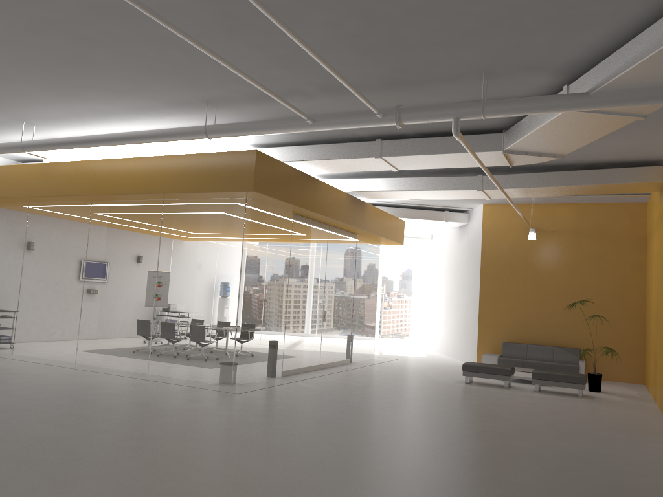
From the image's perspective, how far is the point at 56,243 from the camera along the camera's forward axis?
1202 centimetres

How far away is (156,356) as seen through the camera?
10599mm

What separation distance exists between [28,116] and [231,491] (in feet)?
27.7

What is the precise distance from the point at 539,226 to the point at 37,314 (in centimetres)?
1233

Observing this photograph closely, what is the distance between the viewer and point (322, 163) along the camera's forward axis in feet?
35.1

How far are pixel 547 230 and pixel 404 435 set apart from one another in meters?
9.92

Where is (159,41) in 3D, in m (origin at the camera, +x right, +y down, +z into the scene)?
(-2.02, -2.44, 6.76)

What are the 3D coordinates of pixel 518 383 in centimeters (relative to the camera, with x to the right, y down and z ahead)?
(414, 299, 1272)

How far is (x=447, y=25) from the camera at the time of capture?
5940 mm

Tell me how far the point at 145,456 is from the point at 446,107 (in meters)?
5.25

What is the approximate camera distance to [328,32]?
20.5ft

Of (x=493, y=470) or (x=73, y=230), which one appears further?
(x=73, y=230)

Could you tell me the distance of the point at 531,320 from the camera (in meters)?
15.2

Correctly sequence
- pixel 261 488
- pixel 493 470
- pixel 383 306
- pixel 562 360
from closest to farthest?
1. pixel 261 488
2. pixel 493 470
3. pixel 562 360
4. pixel 383 306

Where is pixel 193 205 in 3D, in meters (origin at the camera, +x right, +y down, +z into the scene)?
(-2.55, -0.80, 10.61)

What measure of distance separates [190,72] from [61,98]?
109 inches

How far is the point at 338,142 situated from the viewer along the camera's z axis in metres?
10.7

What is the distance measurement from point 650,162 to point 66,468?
10.6 m

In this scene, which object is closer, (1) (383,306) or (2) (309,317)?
(2) (309,317)

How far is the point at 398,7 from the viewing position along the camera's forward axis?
18.5ft

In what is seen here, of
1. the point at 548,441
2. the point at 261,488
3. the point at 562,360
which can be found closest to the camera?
the point at 261,488

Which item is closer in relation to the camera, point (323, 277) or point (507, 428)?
point (507, 428)

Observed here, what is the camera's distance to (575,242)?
14942mm
